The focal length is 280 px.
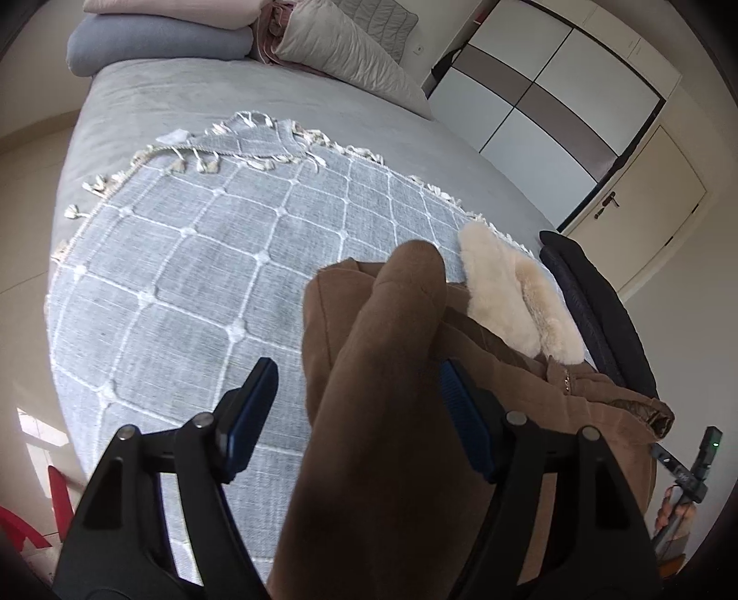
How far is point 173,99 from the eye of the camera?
1.022 ft

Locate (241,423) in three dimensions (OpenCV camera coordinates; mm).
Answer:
(-34, 37, 72)

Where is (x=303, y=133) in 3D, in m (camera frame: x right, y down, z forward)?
(-0.088, -0.258, 0.390)

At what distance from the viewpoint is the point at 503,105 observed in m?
1.79

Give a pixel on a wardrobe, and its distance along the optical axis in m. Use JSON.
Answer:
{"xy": [553, 101], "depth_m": 1.491}

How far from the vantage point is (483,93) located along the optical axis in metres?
1.85

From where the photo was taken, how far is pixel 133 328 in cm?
14.1

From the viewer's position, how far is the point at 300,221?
10.94 inches

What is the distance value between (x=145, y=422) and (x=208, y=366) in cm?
5.6

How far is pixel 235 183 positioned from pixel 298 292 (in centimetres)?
14.9

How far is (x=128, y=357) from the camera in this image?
0.426 feet

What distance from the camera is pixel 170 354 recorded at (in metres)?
0.15

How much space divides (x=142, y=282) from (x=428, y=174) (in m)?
0.55

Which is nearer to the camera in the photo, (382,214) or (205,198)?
(205,198)

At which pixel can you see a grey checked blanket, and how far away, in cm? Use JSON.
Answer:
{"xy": [193, 258], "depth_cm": 19.2}

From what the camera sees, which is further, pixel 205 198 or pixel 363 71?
pixel 363 71

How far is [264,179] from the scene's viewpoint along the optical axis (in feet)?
0.95

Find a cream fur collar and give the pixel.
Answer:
[512,295]

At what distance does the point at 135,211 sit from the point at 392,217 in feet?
1.01

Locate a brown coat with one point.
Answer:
(382, 393)

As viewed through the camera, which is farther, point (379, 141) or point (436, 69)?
point (436, 69)
